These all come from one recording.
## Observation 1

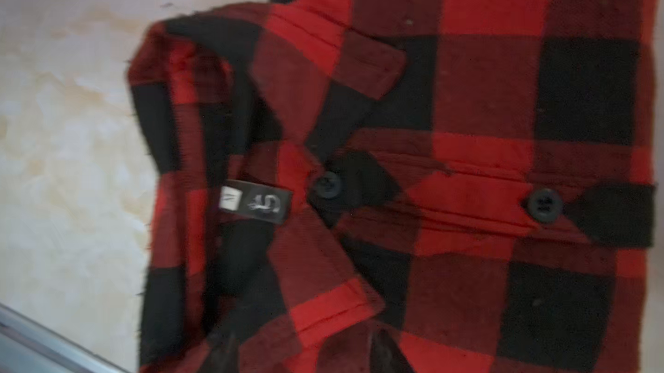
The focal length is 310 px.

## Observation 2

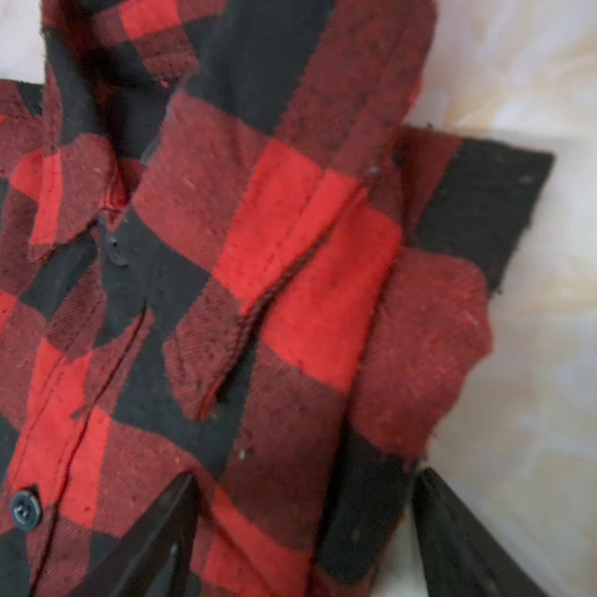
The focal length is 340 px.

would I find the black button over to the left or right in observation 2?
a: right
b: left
b: left
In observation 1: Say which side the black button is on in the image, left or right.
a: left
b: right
b: right
